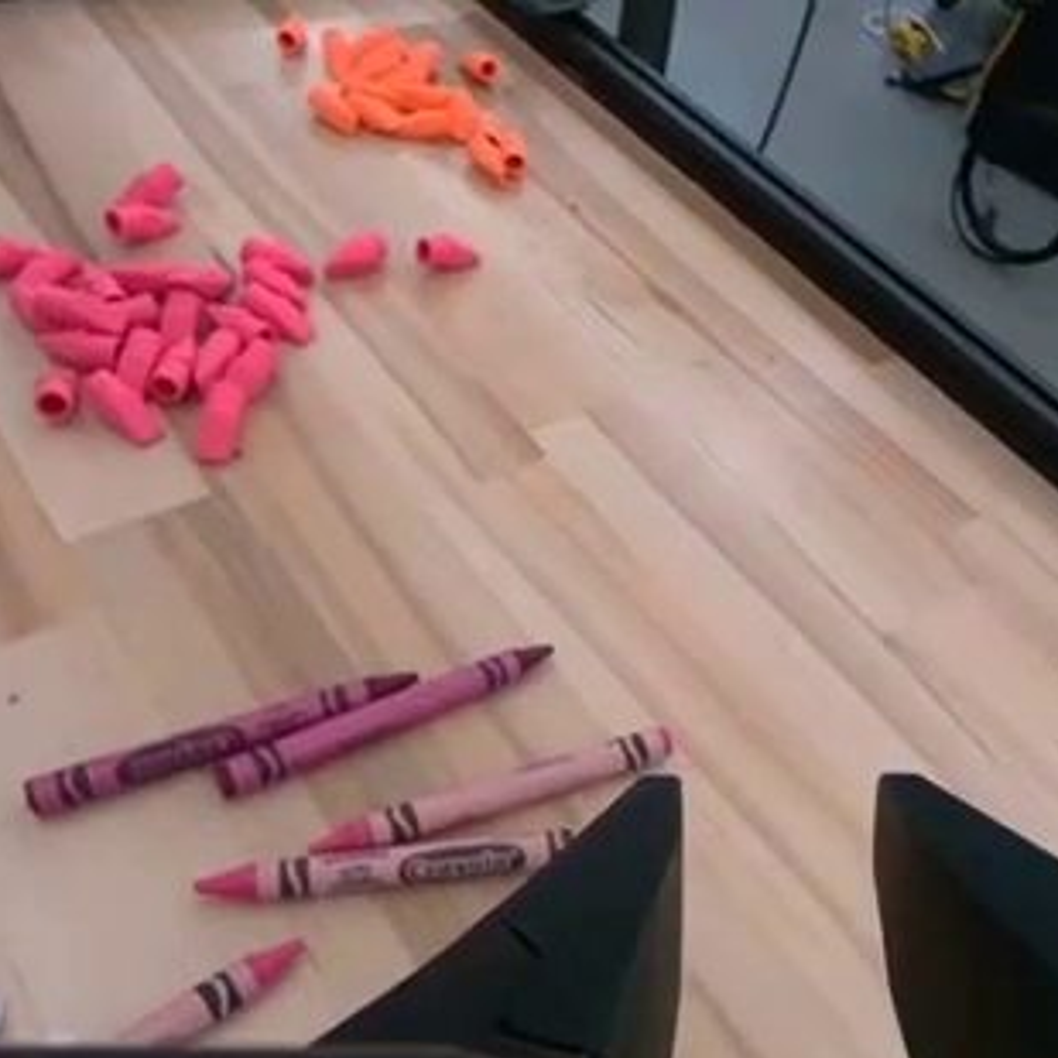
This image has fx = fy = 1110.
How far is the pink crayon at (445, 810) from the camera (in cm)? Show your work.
Real span ≈ 8.9 cm
Edge pixels: (314, 850), (668, 743)
Apparent span = √((668 − 314)² + (850 − 743)²) = 370 px
Distance = focal length × real span / apparent span = 1110 × 8.9 / 370 = 26.7 cm
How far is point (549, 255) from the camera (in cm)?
42.8
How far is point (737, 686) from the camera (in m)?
0.31
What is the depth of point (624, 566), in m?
0.33
